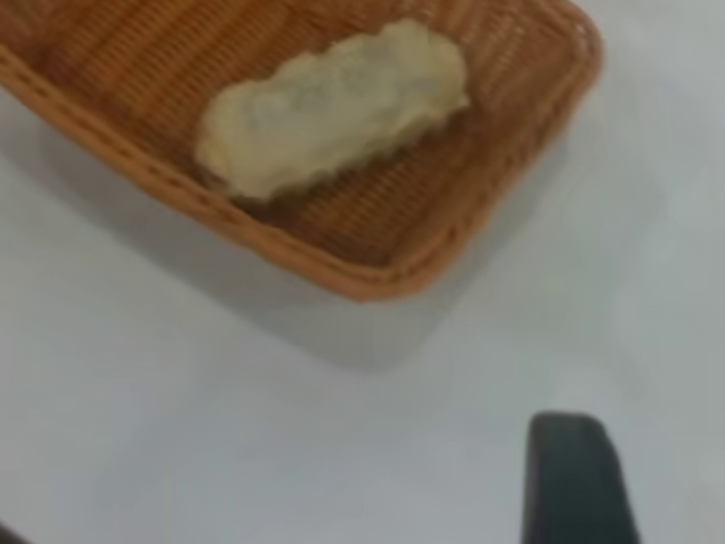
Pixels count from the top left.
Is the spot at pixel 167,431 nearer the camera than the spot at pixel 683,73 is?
yes
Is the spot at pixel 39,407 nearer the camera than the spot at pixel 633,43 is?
yes
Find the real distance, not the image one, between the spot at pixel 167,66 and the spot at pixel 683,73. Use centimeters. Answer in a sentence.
The 3D distance between the spot at pixel 167,66 and the spot at pixel 683,73 comes to 28.6 centimetres.
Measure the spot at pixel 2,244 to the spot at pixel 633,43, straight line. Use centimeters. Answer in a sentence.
Going straight from the spot at pixel 2,244 to the spot at pixel 633,43 covers 36.0 centimetres.
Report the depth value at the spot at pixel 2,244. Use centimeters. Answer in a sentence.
Relative to the camera, the spot at pixel 2,244 sits at a depth of 57.2 centimetres.
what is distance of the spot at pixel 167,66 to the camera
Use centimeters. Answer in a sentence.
Relative to the camera, the spot at pixel 167,66 sits at a depth of 61.1 centimetres.
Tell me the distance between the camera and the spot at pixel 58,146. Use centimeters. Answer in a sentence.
Looking through the camera, the spot at pixel 58,146 is about 59.7 centimetres away.
